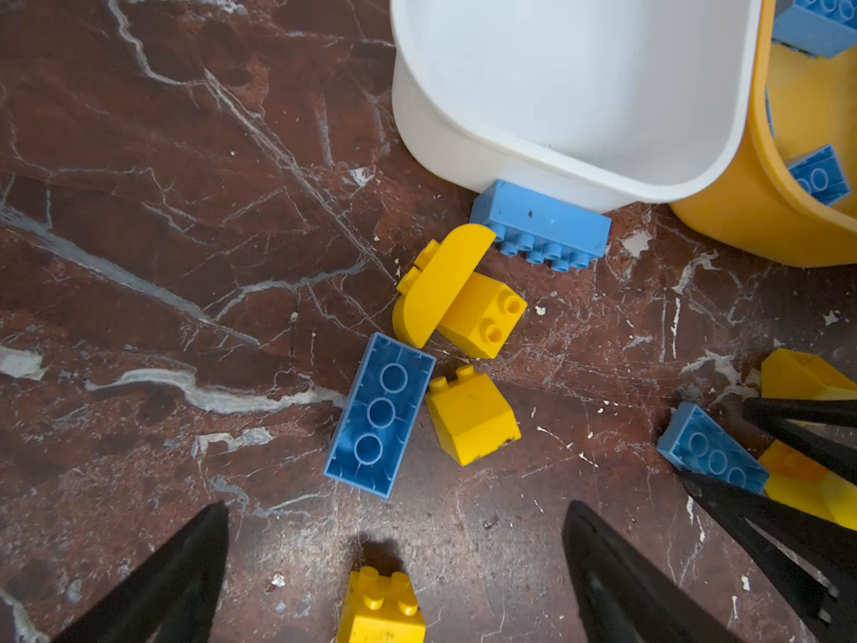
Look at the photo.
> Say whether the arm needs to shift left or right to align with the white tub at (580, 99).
Right!
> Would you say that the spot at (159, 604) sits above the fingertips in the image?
No.
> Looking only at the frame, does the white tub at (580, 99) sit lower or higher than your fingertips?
The white tub at (580, 99) is higher in the frame.
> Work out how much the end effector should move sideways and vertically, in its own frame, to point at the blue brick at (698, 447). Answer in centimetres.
Move the gripper 17.8 centimetres to the right and 6.7 centimetres down.
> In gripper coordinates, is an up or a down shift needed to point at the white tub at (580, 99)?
To aim directly at the white tub at (580, 99), the end effector must shift, in its own frame, up.
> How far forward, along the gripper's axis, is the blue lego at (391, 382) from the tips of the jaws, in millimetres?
About 80 millimetres.
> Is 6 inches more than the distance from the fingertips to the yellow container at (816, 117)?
no
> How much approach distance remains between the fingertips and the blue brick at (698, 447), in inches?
3.6 inches.
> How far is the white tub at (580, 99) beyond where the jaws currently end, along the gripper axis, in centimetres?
19.1 centimetres along the approach axis.
